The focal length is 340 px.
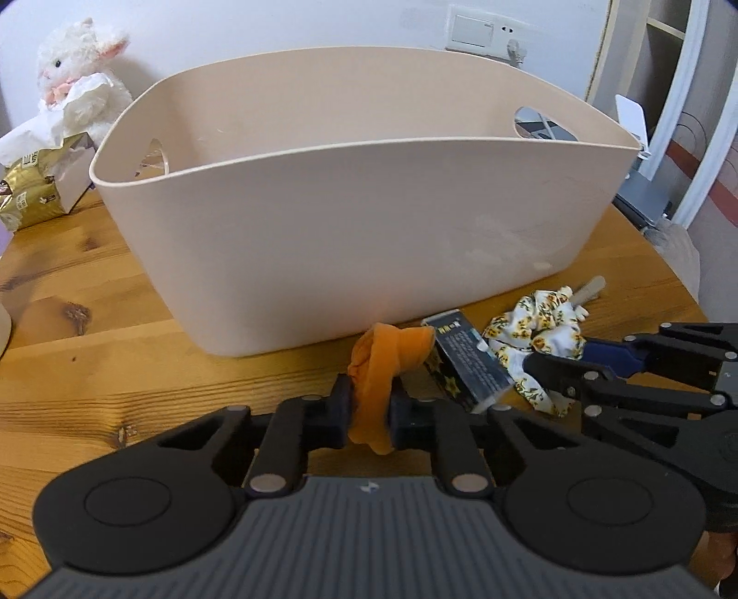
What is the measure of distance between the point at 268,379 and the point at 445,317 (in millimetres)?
98

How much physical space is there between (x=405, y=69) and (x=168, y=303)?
0.267 m

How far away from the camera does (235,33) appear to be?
1.195 ft

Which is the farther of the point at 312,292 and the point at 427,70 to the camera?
the point at 427,70

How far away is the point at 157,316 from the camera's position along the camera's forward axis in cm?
19.1

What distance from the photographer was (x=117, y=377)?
6.33 inches

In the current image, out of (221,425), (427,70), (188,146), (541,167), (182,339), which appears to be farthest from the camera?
(427,70)

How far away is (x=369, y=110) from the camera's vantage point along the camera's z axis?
274 mm

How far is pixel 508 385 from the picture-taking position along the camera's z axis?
0.151 meters

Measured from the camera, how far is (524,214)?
14.2 cm

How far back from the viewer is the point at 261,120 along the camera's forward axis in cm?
24.7

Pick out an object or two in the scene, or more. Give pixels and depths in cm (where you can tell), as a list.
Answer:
- small dark box (466,364): 15.7 cm
- orange scrunchie (388,360): 12.9 cm
- white plush toy (79,79)
- gold tissue pack (32,194)
- wooden table (92,369): 16.1 cm
- large beige basket (346,221): 11.2 cm

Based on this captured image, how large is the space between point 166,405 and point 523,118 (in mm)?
762

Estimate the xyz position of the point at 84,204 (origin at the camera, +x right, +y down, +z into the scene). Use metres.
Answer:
(-0.323, -0.109, 0.276)

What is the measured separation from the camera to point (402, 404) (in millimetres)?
107

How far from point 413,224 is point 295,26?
480 millimetres

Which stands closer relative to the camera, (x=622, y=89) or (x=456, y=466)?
(x=456, y=466)

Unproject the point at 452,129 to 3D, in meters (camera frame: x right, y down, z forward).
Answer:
(0.082, -0.171, 0.306)
